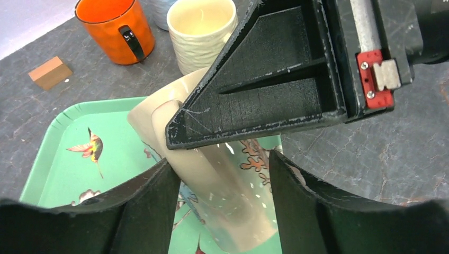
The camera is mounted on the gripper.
**Question:** In image terms, is the needed movement of the green tray at pixel (64, 181) to the left or to the right to align it with the gripper?
**Answer:** Right

**Question:** To bring the cream mug at pixel (226, 195) to the green tray at pixel (64, 181), should the robot move it toward the left or the right side of the image?
**Answer:** Left

**Question:** do the fingertips overshoot the green tray at pixel (64, 181) when the gripper goes 4 inches forward? Write 1 for yes and 0 for no.
**Answer:** 1

**Question:** depth check: moving the cream mug at pixel (226, 195) to the green tray at pixel (64, 181), does it go closer to the camera or farther from it?
**Answer:** Farther

